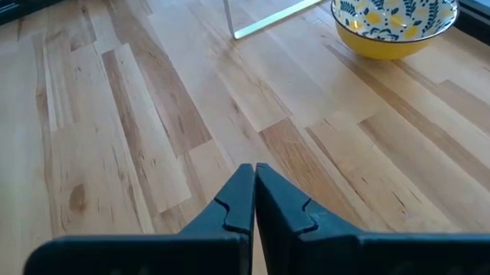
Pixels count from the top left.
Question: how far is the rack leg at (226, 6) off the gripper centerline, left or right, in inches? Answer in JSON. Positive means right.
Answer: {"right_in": -0.6}

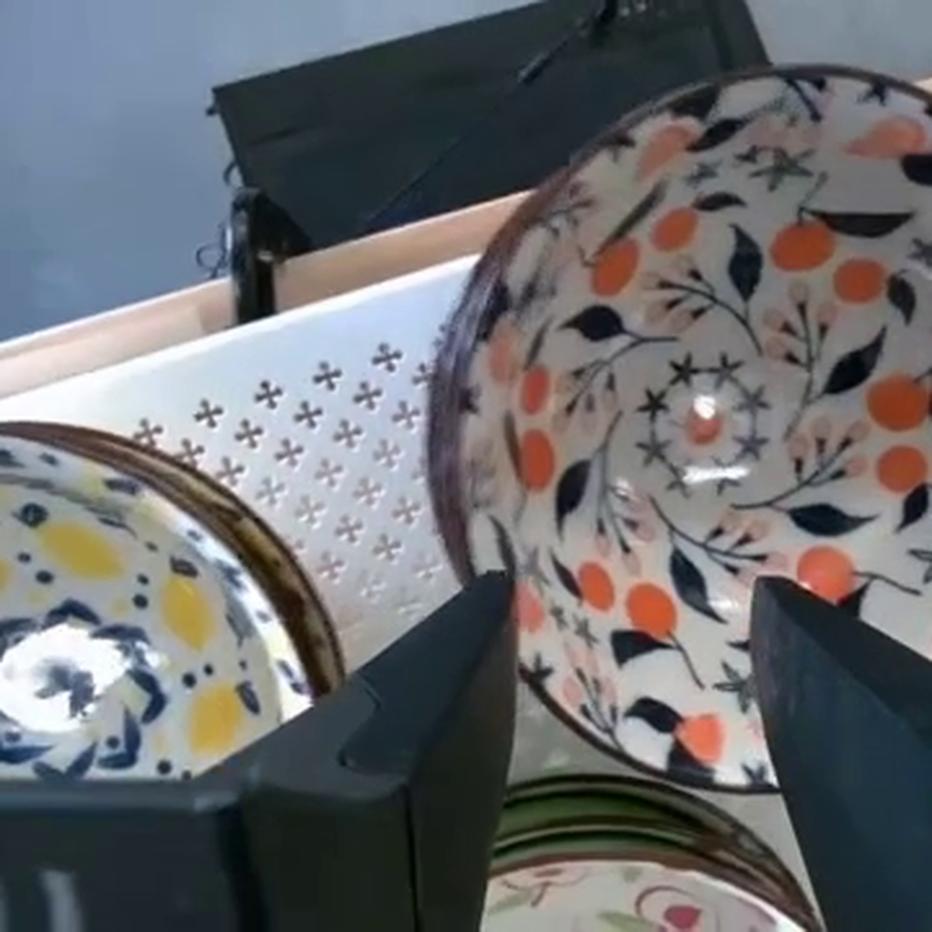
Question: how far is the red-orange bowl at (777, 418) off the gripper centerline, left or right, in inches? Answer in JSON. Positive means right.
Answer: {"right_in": 1.4}

